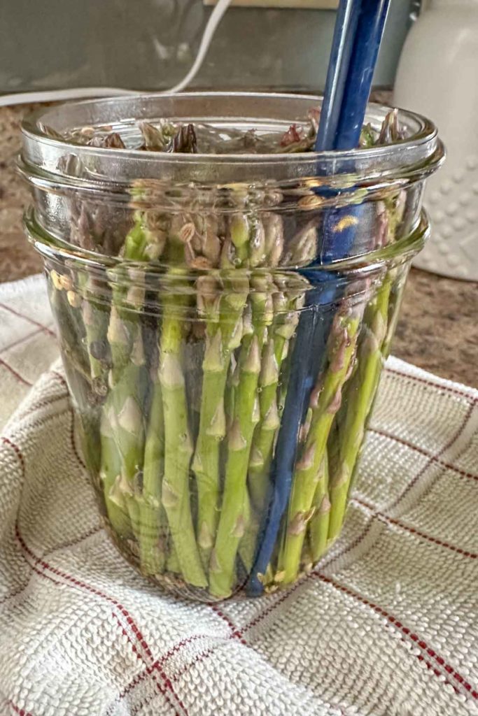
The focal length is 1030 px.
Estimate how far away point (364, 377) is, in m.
0.269
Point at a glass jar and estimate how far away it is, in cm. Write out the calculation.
Position in the image: (223, 326)
Endpoints: (216, 93), (231, 594)
Apparent size = sqrt((231 - 216)**2 + (594 - 93)**2) = 501 px
Physical size ~ 12.1 cm
Distance from the camera = focal length * physical size / apparent size = 1030 * 12.1 / 501 = 24.9 cm
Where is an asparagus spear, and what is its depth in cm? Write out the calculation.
Position in the image: (176, 422)
Endpoints: (173, 228), (193, 586)
Apparent size = sqrt((193 - 173)**2 + (586 - 228)**2) = 359 px
Physical size ~ 8.7 cm
Distance from the camera = focal length * physical size / apparent size = 1030 * 8.7 / 359 = 25.0 cm
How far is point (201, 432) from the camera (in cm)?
24.9
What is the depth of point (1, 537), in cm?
30.1
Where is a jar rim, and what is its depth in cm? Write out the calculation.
Position in the image: (218, 167)
Endpoints: (23, 138), (441, 147)
Apparent size = sqrt((441 - 23)**2 + (147 - 138)**2) = 418 px
Physical size ~ 9.8 cm
Distance from the camera = focal length * physical size / apparent size = 1030 * 9.8 / 418 = 24.1 cm
